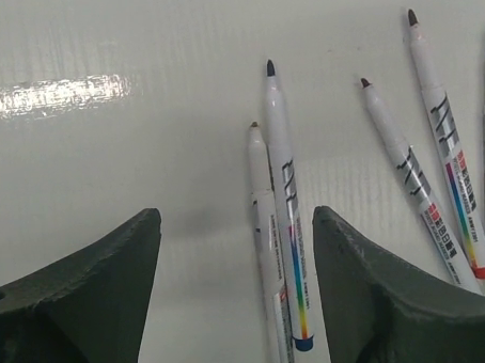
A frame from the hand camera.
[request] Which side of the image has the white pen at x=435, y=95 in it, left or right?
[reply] Right.
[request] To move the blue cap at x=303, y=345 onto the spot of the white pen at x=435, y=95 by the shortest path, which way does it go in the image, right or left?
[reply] Right.
